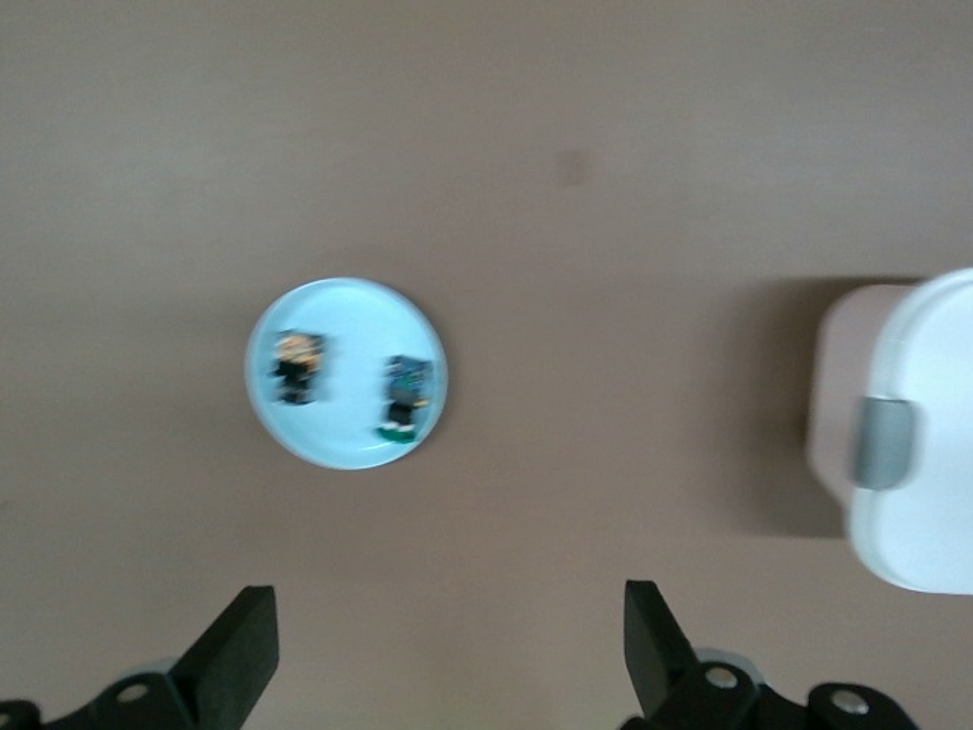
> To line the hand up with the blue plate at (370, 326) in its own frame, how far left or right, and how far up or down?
0.105m to the left, 0.070m up.
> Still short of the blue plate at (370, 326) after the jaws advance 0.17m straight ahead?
Yep.
